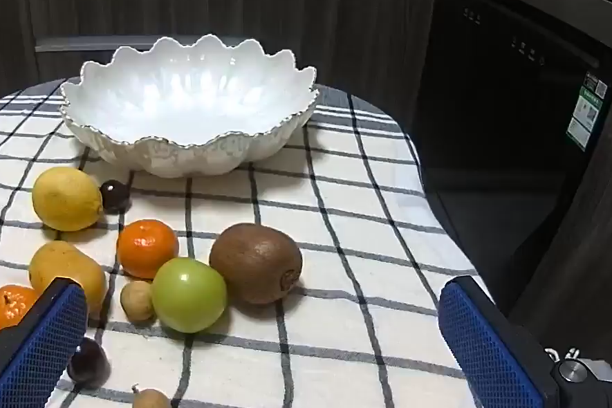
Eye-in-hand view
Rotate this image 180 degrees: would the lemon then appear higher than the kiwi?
no
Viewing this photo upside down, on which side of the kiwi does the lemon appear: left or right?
right
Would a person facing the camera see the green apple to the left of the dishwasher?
no
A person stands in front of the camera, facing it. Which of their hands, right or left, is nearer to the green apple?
right
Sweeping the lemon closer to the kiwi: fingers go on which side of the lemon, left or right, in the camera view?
left
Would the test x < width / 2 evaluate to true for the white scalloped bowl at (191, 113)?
yes
